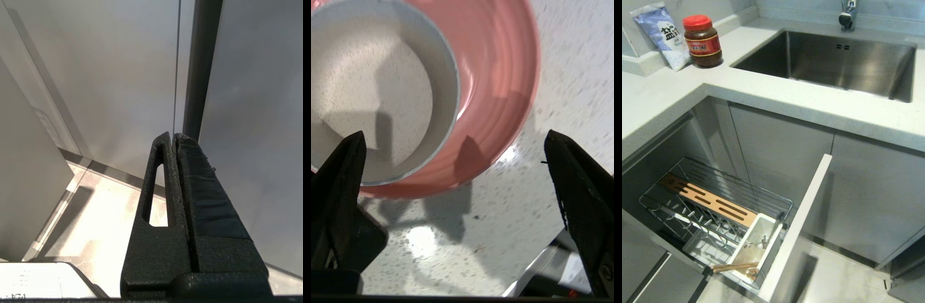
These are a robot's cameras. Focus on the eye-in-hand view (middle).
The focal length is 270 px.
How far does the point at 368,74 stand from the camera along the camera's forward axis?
0.20 m

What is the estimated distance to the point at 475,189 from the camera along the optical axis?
21.9 centimetres

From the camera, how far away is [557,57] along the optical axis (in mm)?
225

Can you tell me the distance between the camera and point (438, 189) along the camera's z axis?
19.8 centimetres

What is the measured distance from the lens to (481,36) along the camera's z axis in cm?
20.8

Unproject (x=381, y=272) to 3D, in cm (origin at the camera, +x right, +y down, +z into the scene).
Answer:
(-6.6, 10.0, 21.8)

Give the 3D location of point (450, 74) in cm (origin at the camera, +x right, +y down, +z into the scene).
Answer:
(-0.9, -5.0, 18.0)

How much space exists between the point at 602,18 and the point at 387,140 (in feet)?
0.64

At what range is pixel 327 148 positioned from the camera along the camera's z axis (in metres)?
0.18

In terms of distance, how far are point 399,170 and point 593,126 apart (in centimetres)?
15.4

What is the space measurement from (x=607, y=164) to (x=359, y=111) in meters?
0.20

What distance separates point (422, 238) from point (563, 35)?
0.20 m

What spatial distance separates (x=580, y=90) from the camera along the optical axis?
22.6 centimetres

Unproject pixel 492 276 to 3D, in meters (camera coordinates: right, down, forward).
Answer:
(0.023, 0.101, 0.227)

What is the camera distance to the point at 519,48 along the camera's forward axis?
0.658ft

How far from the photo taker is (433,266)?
22.2cm

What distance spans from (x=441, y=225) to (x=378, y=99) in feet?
0.36

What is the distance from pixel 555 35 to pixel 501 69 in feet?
0.18
